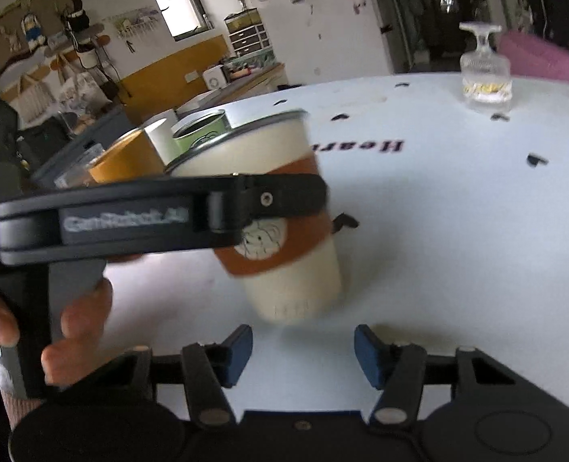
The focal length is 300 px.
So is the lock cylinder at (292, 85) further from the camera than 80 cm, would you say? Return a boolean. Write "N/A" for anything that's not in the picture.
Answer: N/A
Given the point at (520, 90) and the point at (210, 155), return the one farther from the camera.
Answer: For the point at (520, 90) versus the point at (210, 155), the deeper object is the point at (520, 90).
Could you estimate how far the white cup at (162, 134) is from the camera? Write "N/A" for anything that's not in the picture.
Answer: From the lens, the white cup at (162, 134) is about 34 cm away.
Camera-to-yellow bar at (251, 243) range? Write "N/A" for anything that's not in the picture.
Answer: N/A
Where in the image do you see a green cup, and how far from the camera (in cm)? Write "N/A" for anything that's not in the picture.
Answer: (200, 132), 31 cm
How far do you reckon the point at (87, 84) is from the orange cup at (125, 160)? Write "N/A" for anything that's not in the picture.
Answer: distance from the point at (87, 84) to the orange cup at (125, 160) is roughly 207 cm
